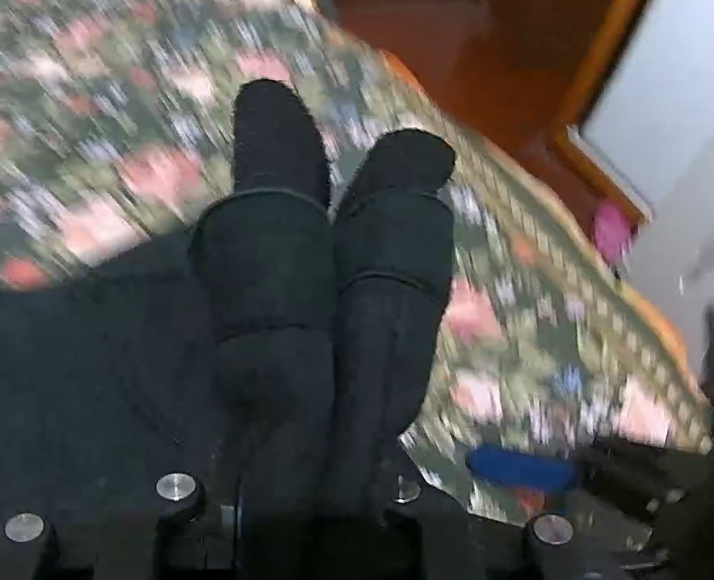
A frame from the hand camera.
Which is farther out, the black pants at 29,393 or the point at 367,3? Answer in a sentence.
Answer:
I think the point at 367,3.
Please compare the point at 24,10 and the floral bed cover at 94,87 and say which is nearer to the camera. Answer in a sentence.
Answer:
The closer one is the floral bed cover at 94,87.
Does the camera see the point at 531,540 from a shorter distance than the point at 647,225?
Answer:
Yes.
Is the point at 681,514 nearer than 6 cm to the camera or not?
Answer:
No.
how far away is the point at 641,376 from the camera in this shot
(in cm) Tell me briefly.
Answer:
32.9 cm from the camera.
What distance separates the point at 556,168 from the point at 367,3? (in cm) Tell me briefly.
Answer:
Estimated: 103.9 cm.
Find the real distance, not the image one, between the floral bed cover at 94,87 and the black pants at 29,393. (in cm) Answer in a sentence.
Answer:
They're about 30.1 cm apart.
